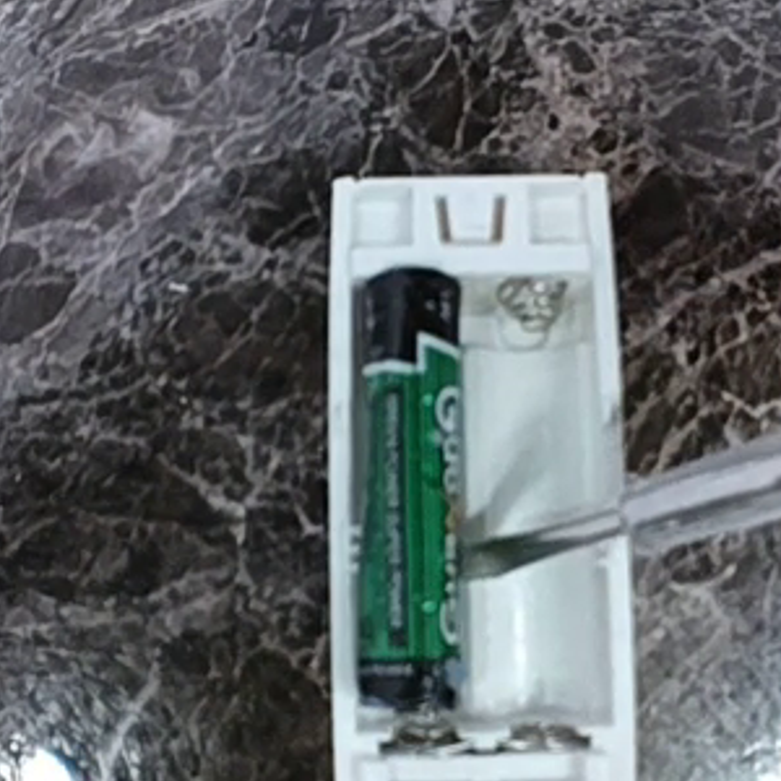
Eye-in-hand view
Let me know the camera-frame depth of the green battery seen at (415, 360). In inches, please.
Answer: Approximately 3.3 in.
